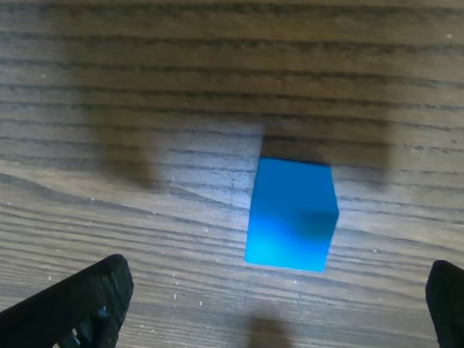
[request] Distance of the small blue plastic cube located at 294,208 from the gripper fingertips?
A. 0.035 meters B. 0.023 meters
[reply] B. 0.023 meters
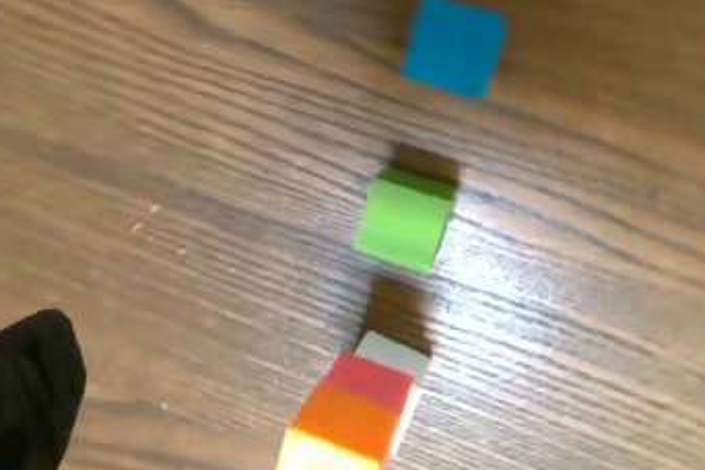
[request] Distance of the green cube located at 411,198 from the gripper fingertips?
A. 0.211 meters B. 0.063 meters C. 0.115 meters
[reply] C. 0.115 meters
